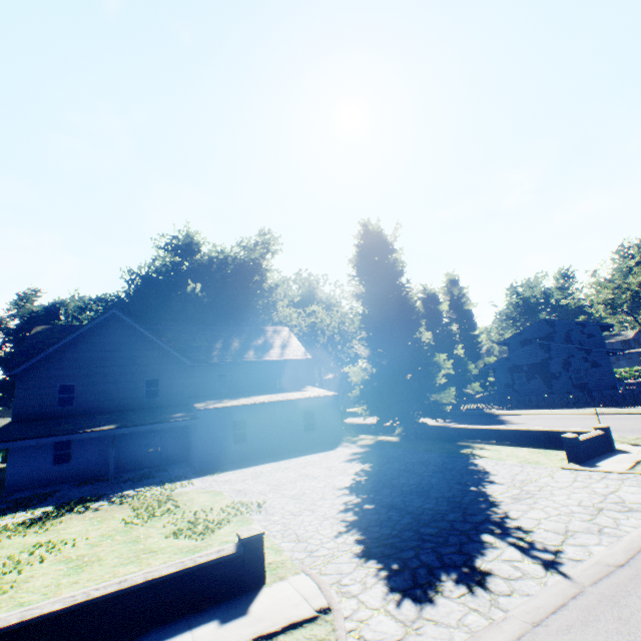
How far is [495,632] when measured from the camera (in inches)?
170

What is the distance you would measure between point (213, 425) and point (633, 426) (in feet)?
77.9

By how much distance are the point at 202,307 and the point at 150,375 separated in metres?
11.1

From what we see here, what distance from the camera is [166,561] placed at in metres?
7.55

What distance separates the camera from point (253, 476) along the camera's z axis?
610 inches

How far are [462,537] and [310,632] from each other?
4.03m

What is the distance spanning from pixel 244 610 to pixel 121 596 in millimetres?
1949

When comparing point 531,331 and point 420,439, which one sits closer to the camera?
point 420,439

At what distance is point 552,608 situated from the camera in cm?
463

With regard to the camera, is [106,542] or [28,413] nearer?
[106,542]

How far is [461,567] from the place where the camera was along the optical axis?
584 cm

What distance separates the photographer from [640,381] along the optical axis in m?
39.9

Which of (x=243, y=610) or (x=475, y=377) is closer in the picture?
(x=243, y=610)

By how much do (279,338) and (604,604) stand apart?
28.9 metres

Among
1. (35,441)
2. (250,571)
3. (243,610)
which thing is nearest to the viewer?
(243,610)

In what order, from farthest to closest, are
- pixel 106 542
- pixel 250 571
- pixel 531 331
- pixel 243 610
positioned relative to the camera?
pixel 531 331, pixel 106 542, pixel 250 571, pixel 243 610

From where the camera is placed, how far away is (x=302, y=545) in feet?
24.9

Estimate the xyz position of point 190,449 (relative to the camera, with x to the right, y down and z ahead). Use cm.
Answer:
(-911, 904, 2250)

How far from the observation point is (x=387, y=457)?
1641 cm

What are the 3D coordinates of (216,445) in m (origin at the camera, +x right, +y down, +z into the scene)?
(-6.45, 7.76, 19.94)

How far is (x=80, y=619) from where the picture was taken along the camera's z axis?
479 centimetres

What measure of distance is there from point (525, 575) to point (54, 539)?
12.7 meters

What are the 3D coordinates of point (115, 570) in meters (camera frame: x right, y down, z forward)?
(-4.72, 5.76, 7.39)
